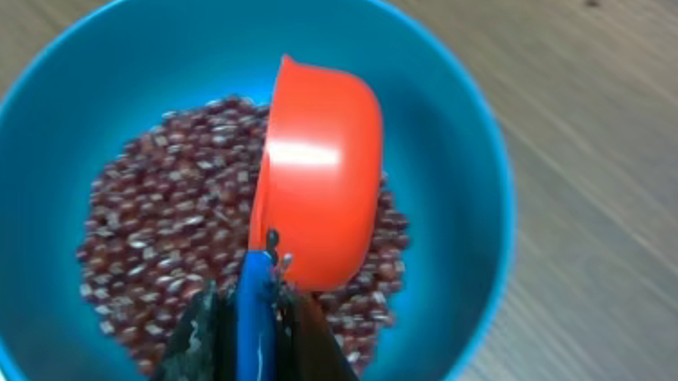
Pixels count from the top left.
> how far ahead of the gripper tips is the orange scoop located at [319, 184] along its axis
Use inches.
1.8 inches forward.
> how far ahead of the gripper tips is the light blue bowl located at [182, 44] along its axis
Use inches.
6.3 inches forward.
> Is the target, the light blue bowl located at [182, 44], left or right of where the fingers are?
Easy: left.
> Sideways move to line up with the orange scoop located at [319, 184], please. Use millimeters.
Best guess: 11 millimeters right.
